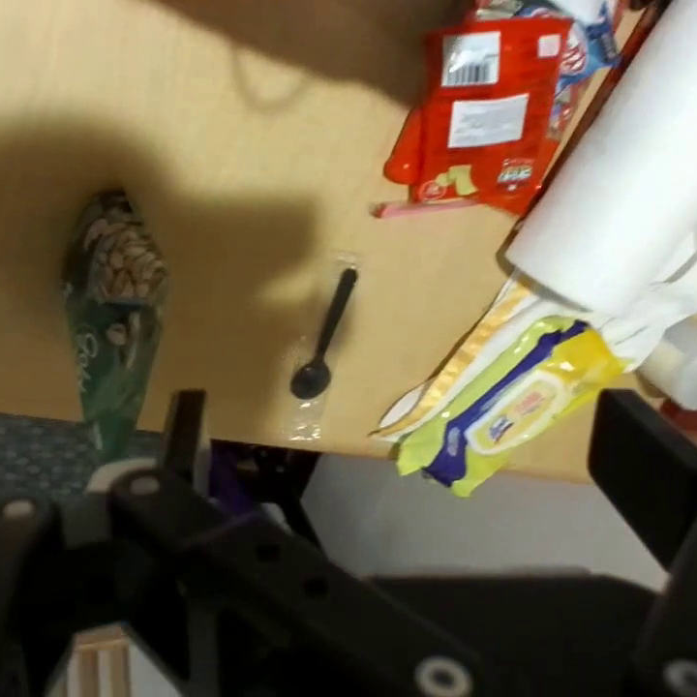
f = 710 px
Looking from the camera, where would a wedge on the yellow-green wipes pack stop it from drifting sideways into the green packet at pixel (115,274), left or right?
Left
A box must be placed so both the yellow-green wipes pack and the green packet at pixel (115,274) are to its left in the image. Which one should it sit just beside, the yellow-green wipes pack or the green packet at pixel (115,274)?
The yellow-green wipes pack
